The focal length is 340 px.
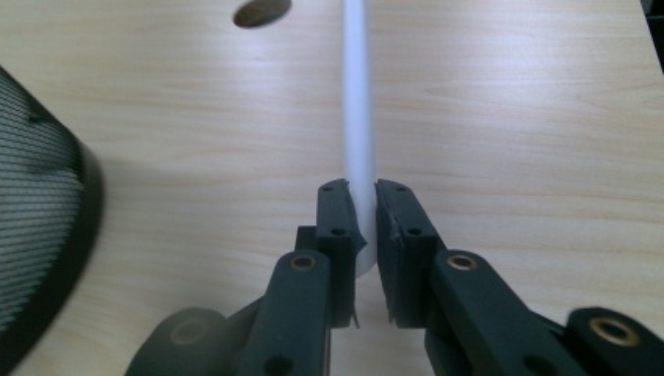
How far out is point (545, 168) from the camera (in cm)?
15.4

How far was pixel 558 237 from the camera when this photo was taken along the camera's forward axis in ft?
0.45

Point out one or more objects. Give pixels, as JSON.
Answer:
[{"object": "strip", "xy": [357, 94]}]

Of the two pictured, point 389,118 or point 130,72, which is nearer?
point 389,118

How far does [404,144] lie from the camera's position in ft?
0.57

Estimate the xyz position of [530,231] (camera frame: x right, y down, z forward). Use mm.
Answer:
(82, 18, 140)

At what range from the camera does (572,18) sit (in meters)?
0.21

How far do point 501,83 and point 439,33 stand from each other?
5.9 centimetres

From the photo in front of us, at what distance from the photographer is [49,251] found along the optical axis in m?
0.15

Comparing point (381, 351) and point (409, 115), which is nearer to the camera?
point (381, 351)

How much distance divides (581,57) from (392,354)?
188 millimetres

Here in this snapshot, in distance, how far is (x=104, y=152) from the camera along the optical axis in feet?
0.71

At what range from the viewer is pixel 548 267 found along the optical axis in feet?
0.43

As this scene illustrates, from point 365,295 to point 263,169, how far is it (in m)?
0.09

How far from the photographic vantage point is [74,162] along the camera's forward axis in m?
0.18

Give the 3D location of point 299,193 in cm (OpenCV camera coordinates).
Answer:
(-1.6, 0.3, 17.0)

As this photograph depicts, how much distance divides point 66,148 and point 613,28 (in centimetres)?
31.0

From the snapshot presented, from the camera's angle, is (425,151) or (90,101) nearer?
(425,151)
